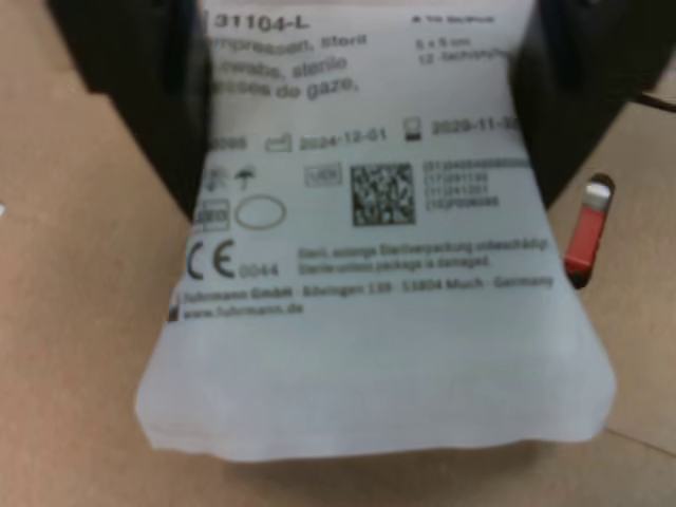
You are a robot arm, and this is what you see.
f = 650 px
From the viewpoint of this photo, the spot at pixel x=32, y=423 is 11.2 centimeters away.
The distance between the camera and the spot at pixel x=94, y=226 comes out to 12.9 centimeters.
The camera is separated from the spot at pixel x=653, y=127 by 14.1 centimeters.
The spot at pixel x=160, y=250 lies at roughly 12.7 centimeters from the camera.
Along the camera's viewing axis, the spot at pixel x=8, y=124 is 14.0 centimeters out.
The depth of the spot at pixel x=649, y=168 is 13.6 centimeters.
